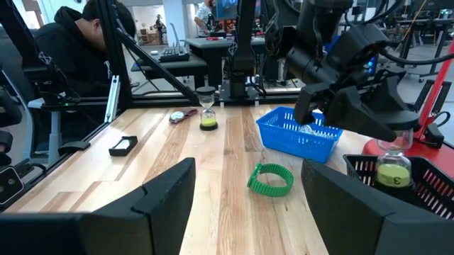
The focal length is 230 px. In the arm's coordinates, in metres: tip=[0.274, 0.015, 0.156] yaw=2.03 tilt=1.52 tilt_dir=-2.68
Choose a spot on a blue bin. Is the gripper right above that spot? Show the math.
Blue bin: pixel (309, 146)
Going straight down, the gripper lands: below the picture
Offset right in the picture ≈ 0.133 m
Offset up in the picture ≈ 0.279 m
Picture right, in the arm's axes = (cos(yaw), sin(yaw)) = (cos(2.03), sin(2.03)) = (-0.443, 0.896)
Picture up, in the arm's axes = (-sin(yaw), cos(yaw)) = (-0.896, -0.443)
Move = offset right × picture right + offset up × picture up = 0.133 × (-0.443, 0.896) + 0.279 × (-0.896, -0.443) = (-0.309, -0.004) m
New position = tip + move = (0.274, 0.015) + (-0.309, -0.004) = (-0.035, 0.011) m
Length of the move = √((-0.309)² + (-0.004)²) = 0.309 m
Lined up (within 0.02 m)? 0.309 ≥ 0.02, so no
